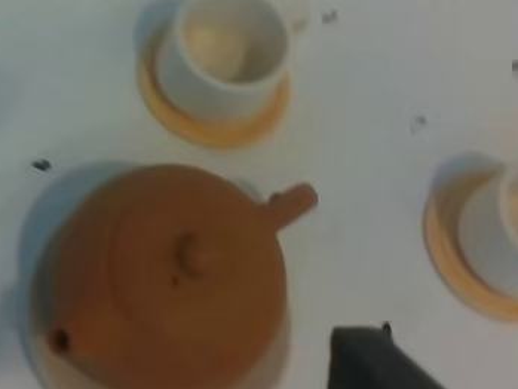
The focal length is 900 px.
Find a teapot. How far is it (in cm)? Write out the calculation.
Pixel: (177, 288)
Endpoints: (54, 272), (285, 294)
Span in the image = sqrt((285 - 54)**2 + (294 - 272)**2) = 232 px
Actual span ~ 8.2 cm
Depth = focal length * actual span / span in the image = 900 * 8.2 / 232 = 31.8 cm
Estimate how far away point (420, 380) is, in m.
0.103
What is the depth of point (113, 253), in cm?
30.6
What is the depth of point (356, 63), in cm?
44.6
